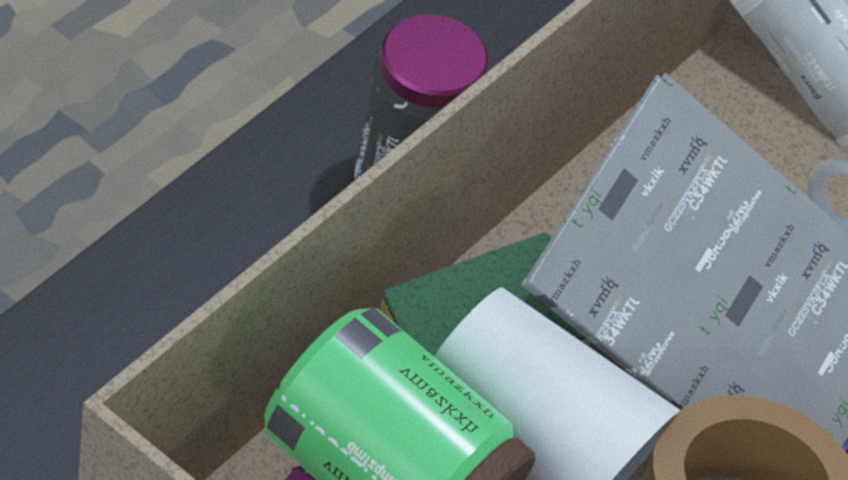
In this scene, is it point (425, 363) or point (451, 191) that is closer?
point (425, 363)

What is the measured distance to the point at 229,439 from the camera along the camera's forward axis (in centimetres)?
138.6

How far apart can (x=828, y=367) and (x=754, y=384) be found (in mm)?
49

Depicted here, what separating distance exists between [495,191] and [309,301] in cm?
18.3

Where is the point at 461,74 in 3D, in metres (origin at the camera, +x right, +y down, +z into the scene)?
(0.021, -0.095, 1.448)

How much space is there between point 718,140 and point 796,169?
0.238 m

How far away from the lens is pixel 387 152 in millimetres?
1483

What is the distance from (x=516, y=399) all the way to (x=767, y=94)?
17.07 inches

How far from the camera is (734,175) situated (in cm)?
137.5

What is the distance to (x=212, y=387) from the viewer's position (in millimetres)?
1319

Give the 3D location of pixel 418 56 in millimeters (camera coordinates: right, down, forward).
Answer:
(-3, -105, 1452)

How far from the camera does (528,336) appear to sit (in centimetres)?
128.9

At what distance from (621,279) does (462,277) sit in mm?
90

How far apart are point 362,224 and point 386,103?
0.127 meters

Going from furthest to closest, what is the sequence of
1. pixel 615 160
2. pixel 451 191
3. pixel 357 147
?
1. pixel 357 147
2. pixel 451 191
3. pixel 615 160

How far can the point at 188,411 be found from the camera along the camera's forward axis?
131.2cm

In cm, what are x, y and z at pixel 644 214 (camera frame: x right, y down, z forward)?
(11.8, -1.4, 135.0)

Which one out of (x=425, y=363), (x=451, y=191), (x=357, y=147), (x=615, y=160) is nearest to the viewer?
(x=425, y=363)

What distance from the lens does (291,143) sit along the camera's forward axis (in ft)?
5.106

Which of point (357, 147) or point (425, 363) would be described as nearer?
point (425, 363)

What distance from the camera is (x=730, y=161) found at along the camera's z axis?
1375 millimetres

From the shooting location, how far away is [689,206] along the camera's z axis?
4.469ft
